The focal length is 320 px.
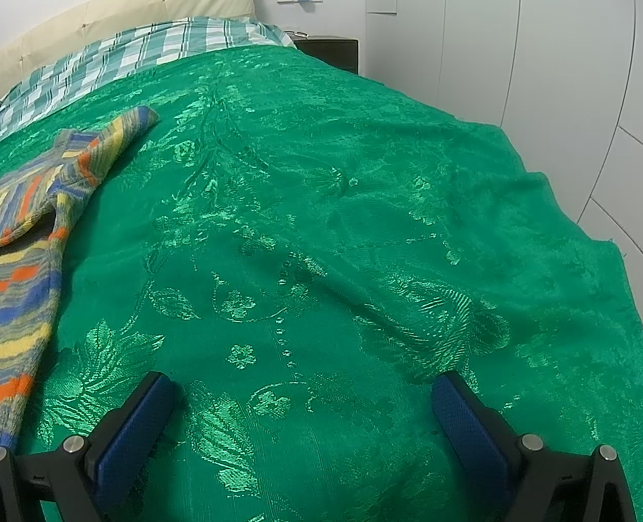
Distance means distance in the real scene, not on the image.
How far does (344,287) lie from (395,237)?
4.0 cm

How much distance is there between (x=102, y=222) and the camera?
0.157 m

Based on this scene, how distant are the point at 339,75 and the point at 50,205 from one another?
1.212ft

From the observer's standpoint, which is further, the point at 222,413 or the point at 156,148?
the point at 156,148

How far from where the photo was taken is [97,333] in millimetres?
105

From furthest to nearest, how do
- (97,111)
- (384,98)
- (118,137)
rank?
(97,111)
(384,98)
(118,137)

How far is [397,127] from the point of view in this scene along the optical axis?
0.215m

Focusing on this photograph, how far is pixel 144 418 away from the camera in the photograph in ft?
0.238

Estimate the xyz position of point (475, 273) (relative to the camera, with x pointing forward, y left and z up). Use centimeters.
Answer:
(12.4, -6.6, -0.4)

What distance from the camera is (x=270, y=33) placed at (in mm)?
1046

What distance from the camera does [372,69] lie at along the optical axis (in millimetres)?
1558

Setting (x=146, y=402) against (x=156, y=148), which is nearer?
(x=146, y=402)

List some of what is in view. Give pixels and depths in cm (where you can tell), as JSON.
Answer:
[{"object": "cream headboard", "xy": [117, 11]}, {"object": "plaid sheet", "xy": [132, 57], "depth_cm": 86.2}]

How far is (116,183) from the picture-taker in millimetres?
186

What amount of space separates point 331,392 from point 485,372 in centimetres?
5.5

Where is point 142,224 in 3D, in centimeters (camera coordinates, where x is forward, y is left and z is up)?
(14.9, 9.5, 2.1)

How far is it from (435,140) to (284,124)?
11.3 centimetres

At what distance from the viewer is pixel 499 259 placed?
0.133 meters
